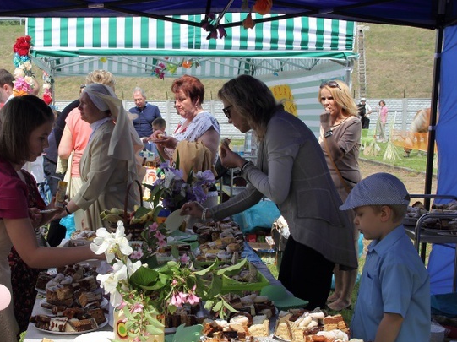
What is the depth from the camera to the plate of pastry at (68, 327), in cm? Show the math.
Edges: (36, 315), (107, 322)
Physical size across the view ≈ 25.1 cm
Size in pixels = sqrt((107 - 36)^2 + (322 - 315)^2) = 71 px
Focal length ≈ 580 px
Distance = focal length * physical size / size in pixels = 580 * 25.1 / 71 = 205.0 cm
